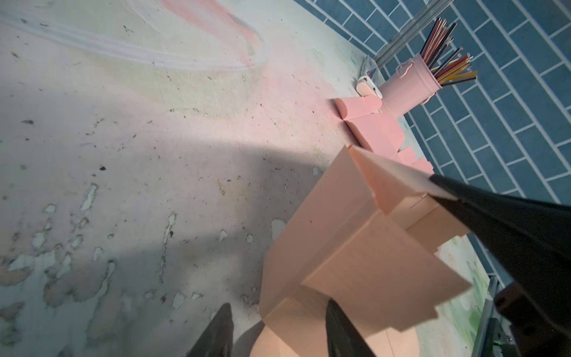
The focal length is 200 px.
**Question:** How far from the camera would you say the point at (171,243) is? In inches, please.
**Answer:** 5.3 in

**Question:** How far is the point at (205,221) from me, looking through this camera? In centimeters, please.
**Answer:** 15.3 cm

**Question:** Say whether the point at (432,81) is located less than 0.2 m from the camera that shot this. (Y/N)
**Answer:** N

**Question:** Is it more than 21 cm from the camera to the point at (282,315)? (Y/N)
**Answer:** N

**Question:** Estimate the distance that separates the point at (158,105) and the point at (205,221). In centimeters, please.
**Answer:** 10.0 cm

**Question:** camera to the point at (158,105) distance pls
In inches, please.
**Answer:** 6.6 in

